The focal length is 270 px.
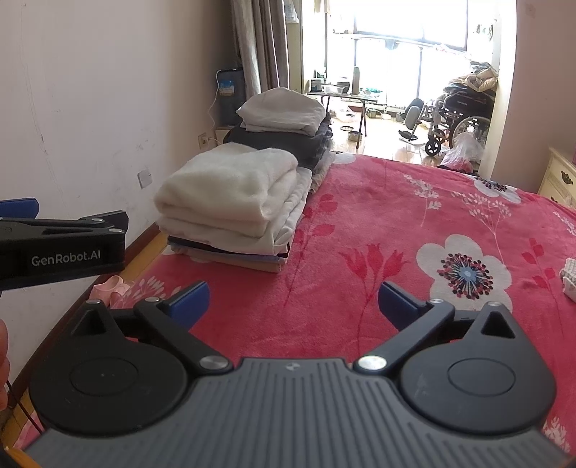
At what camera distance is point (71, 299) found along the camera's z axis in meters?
0.868

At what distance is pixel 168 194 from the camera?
42.4 centimetres

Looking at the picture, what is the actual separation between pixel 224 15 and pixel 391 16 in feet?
7.311

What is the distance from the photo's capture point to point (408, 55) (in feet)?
8.327

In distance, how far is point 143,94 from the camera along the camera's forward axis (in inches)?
41.40

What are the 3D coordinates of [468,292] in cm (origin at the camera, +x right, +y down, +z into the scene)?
(33.5, 13.0, 42.5)

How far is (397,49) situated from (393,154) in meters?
1.578

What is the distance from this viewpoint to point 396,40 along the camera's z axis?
2456 mm

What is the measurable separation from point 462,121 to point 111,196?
2379 mm

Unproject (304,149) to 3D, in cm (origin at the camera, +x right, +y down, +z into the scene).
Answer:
(2.9, -17.8, 62.8)

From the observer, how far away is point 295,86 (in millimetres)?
1875

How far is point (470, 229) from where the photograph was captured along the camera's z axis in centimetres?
57.3

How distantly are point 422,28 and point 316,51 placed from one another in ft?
4.988

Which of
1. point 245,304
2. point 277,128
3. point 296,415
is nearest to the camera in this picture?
point 296,415

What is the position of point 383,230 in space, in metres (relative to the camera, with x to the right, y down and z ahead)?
(0.205, 0.014, 0.583)

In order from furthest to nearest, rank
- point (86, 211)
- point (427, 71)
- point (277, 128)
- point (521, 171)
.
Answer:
point (427, 71) → point (521, 171) → point (86, 211) → point (277, 128)

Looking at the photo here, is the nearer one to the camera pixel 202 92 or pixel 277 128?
pixel 277 128

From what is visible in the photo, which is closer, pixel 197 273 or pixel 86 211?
pixel 197 273

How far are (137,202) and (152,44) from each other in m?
0.810

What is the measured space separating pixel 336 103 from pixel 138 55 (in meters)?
2.396

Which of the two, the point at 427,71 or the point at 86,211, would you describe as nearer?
the point at 86,211

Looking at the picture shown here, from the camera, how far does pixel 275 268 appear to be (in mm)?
474

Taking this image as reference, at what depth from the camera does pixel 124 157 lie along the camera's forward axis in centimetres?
106.9
